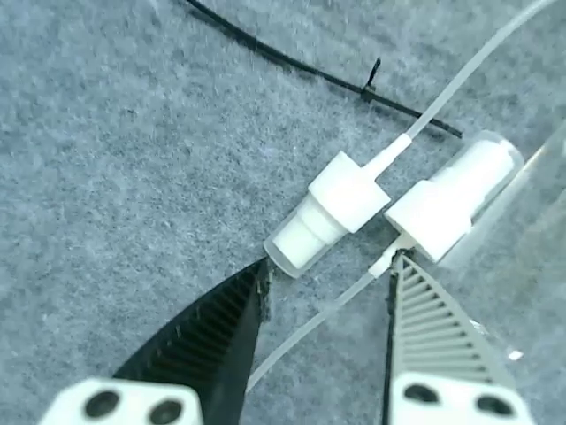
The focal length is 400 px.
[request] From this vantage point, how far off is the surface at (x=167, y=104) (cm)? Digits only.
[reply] 14.6
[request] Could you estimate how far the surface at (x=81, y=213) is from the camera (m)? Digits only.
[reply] 0.154
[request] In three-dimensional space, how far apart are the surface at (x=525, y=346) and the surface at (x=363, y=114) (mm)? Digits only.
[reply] 104
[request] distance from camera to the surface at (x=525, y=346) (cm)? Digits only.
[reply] 14.7
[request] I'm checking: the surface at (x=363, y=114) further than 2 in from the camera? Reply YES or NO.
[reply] YES
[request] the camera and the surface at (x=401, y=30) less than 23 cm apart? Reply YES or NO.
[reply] YES
